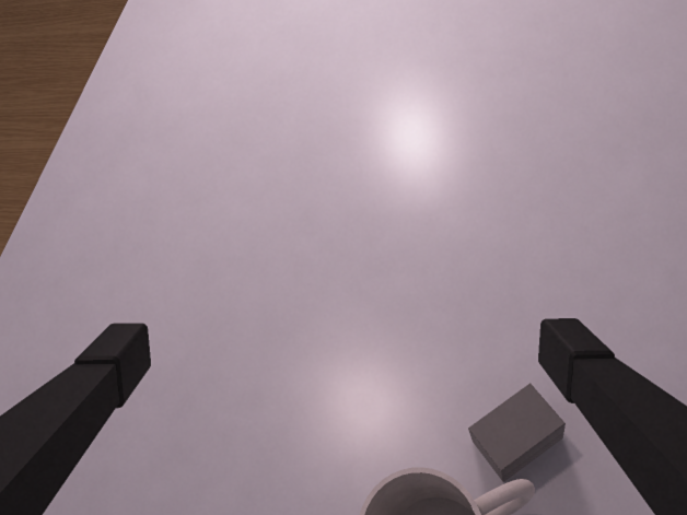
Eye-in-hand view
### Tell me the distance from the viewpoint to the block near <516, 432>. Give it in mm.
423

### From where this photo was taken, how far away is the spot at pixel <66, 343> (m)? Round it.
0.60

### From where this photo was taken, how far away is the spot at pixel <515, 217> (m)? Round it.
0.55

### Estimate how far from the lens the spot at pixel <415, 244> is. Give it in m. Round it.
0.56

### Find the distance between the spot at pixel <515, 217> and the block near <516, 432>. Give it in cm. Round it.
20

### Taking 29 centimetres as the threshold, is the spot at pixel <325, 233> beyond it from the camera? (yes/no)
Yes.

